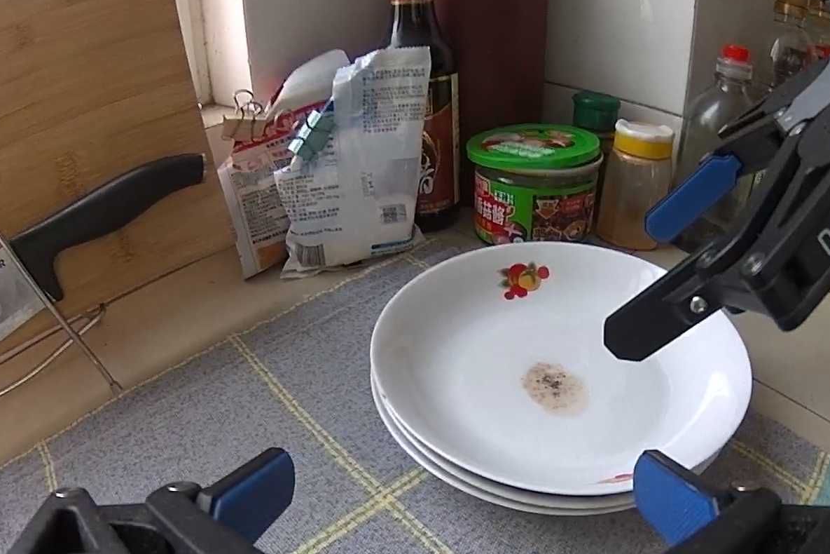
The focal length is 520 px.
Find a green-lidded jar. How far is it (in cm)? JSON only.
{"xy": [534, 173], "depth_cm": 35.1}
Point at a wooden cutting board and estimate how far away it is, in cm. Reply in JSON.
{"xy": [52, 75], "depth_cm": 21.8}
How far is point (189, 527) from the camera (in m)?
0.08
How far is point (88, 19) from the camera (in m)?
0.22
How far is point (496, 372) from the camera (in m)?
0.27
